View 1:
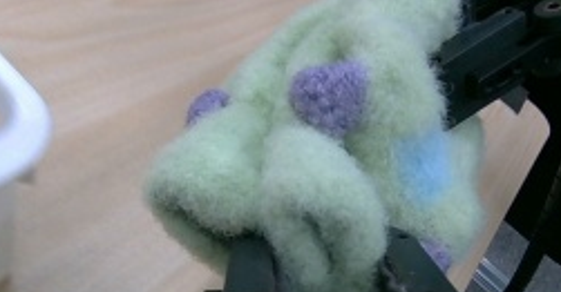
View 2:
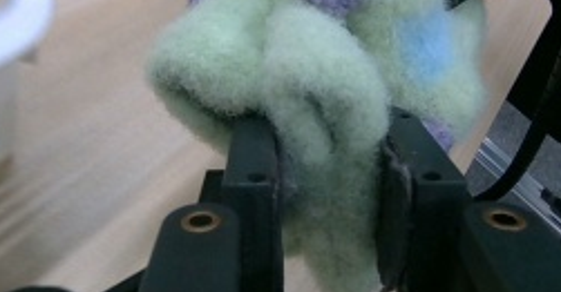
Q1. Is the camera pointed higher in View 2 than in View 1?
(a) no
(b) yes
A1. (a) no

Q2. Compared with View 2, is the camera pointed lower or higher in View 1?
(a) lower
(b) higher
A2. (b) higher

